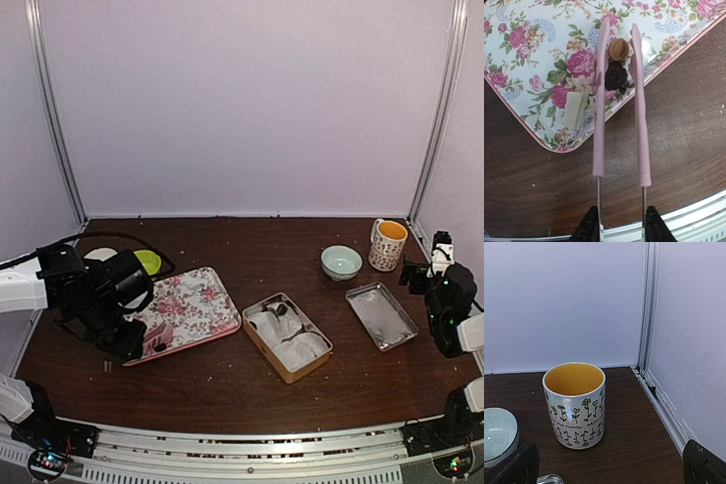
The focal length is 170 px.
Q: What direction, left or right, puts the gripper in line with the floral tray at column 516, row 45?
A: Left.
Q: Determine, in the wrist camera frame, whether the TCP must shift up or down to point straight at the floral tray at column 516, row 45.
A: Up.
Q: how far till the fingertips are even with the floral tray at column 516, row 45
Use inches. A rough figure will do.
A: Roughly 5 in.
